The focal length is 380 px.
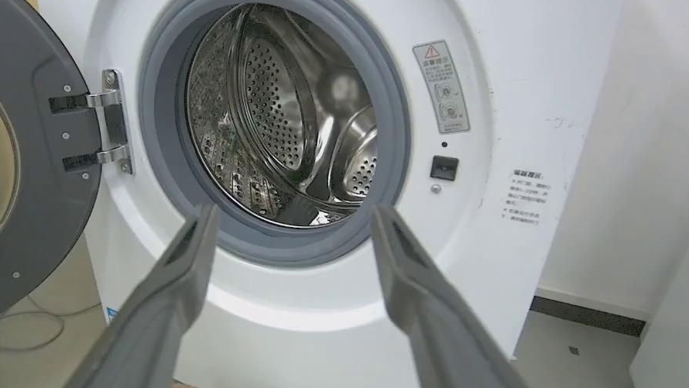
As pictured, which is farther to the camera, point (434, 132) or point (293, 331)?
point (293, 331)

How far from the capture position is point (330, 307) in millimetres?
468

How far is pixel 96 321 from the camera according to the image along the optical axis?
759 mm

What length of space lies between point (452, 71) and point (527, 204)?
127 millimetres

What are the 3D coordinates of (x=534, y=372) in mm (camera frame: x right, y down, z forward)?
(358, 340, 770)

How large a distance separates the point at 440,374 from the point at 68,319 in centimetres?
96.3

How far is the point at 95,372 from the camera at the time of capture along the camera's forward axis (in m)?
0.058

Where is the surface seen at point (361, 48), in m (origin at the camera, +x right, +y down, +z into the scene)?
(0.014, -0.130, 0.346)

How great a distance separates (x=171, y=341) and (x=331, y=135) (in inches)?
28.68

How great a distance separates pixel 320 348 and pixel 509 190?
0.959 feet

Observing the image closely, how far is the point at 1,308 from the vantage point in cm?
41.9

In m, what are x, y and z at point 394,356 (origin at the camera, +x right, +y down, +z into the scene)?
(0.056, 0.186, 0.447)

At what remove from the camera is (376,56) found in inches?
13.59

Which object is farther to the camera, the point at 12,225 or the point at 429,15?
the point at 12,225

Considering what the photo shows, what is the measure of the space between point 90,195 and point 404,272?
0.500m

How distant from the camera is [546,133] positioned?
0.317 m

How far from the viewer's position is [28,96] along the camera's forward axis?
369mm

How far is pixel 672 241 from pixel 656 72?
1.043 feet

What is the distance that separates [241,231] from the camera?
1.623 ft

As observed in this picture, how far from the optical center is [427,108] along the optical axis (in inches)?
13.89

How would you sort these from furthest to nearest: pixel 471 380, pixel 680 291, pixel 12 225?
pixel 680 291, pixel 12 225, pixel 471 380

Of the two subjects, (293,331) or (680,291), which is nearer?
(293,331)

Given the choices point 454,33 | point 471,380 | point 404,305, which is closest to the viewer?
point 471,380
